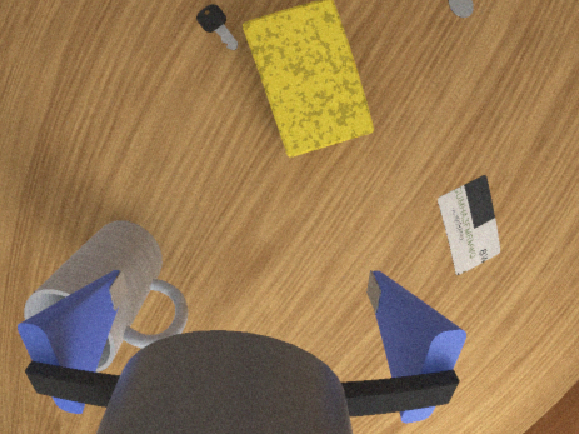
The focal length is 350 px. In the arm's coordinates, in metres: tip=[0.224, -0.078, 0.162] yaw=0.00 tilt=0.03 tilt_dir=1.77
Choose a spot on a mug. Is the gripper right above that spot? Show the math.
Mug: at (140, 275)
Spot straight below the gripper: (255, 194)
Gap right in the picture ≈ -0.084 m
Gap up in the picture ≈ -0.046 m
Picture right, in the arm's axes = (cos(yaw), sin(yaw)) = (cos(0.00), sin(0.00)) = (1.000, 0.000)
Picture up, in the arm's axes = (-sin(yaw), cos(yaw)) = (0.000, 1.000)
Move = gap right · picture right + gap up · picture up = -0.084 · (1.000, 0.000) + (-0.046) · (0.000, 1.000) = (-0.084, -0.046) m
Target = tip + move = (0.224, -0.078) + (-0.084, -0.046) = (0.140, -0.124) m
Distance to move = √((-0.084)² + (-0.046)²) = 0.096 m
Lined up (within 0.02 m)? 0.096 ≥ 0.02, so no
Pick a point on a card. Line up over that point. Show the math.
Card: at (470, 224)
Spot straight below the gripper: (255, 194)
Gap right in the picture ≈ 0.194 m
Gap up in the picture ≈ -0.025 m
Picture right, in the arm's axes = (cos(yaw), sin(yaw)) = (cos(0.00), sin(0.00)) = (1.000, 0.000)
Picture up, in the arm's axes = (-sin(yaw), cos(yaw)) = (0.000, 1.000)
Move = gap right · picture right + gap up · picture up = 0.194 · (1.000, 0.000) + (-0.025) · (0.000, 1.000) = (0.194, -0.025) m
Target = tip + move = (0.224, -0.078) + (0.194, -0.025) = (0.418, -0.103) m
Distance to move = √(0.194² + (-0.025)²) = 0.196 m
Lined up before moving (within 0.02 m)? 0.196 ≥ 0.02, so no
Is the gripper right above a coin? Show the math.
Coin: at (460, 4)
Spot straight below the gripper: (255, 194)
Gap right in the picture ≈ 0.166 m
Gap up in the picture ≈ 0.164 m
Picture right, in the arm's axes = (cos(yaw), sin(yaw)) = (cos(0.00), sin(0.00)) = (1.000, 0.000)
Picture up, in the arm's axes = (-sin(yaw), cos(yaw)) = (0.000, 1.000)
Move = gap right · picture right + gap up · picture up = 0.166 · (1.000, 0.000) + 0.164 · (0.000, 1.000) = (0.166, 0.164) m
Target = tip + move = (0.224, -0.078) + (0.166, 0.164) = (0.390, 0.086) m
Distance to move = √(0.166² + 0.164²) = 0.233 m
Lined up (within 0.02 m)? 0.233 ≥ 0.02, so no
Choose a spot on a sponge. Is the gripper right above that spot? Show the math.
Sponge: at (309, 76)
Spot straight below the gripper: (255, 194)
Gap right in the picture ≈ 0.037 m
Gap up in the picture ≈ 0.089 m
Picture right, in the arm's axes = (cos(yaw), sin(yaw)) = (cos(0.00), sin(0.00)) = (1.000, 0.000)
Picture up, in the arm's axes = (-sin(yaw), cos(yaw)) = (0.000, 1.000)
Move = gap right · picture right + gap up · picture up = 0.037 · (1.000, 0.000) + 0.089 · (0.000, 1.000) = (0.037, 0.089) m
Target = tip + move = (0.224, -0.078) + (0.037, 0.089) = (0.261, 0.011) m
Distance to move = √(0.037² + 0.089²) = 0.096 m
Lined up (within 0.02 m)? 0.096 ≥ 0.02, so no
